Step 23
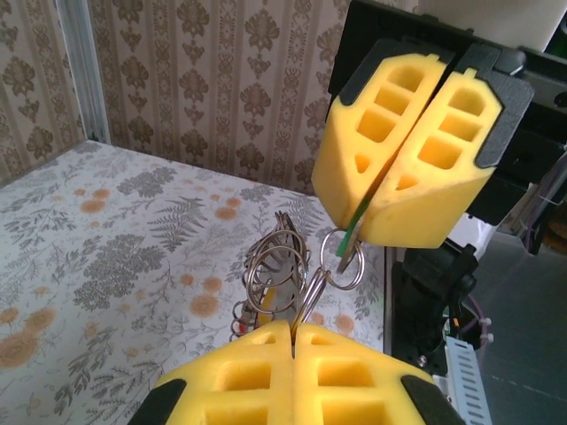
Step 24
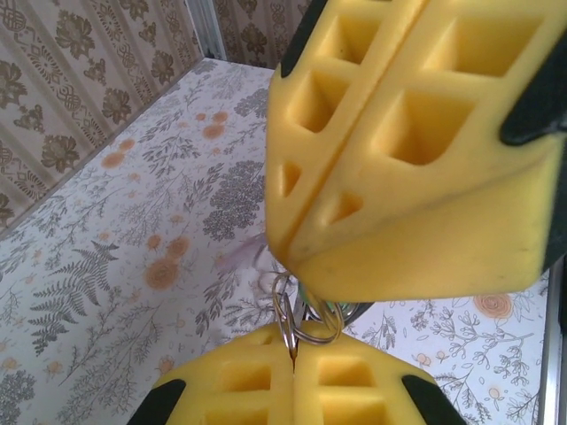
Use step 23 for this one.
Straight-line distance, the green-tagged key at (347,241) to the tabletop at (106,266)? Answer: 20.1 inches
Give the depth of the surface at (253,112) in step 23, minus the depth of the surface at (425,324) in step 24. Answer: 14.5 inches
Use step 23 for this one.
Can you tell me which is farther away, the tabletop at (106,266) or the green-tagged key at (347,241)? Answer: the tabletop
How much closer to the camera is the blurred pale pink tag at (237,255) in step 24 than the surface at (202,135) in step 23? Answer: 13.9 inches
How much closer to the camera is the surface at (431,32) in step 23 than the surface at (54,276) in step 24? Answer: 13.3 inches
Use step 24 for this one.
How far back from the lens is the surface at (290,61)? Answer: 2.7 inches
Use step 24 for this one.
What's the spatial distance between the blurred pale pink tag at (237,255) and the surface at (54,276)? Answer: 10.0 inches
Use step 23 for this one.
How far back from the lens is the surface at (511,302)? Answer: 22.6 inches
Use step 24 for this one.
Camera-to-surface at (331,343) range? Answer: 3.0 inches
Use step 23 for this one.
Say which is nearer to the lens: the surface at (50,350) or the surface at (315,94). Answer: the surface at (50,350)
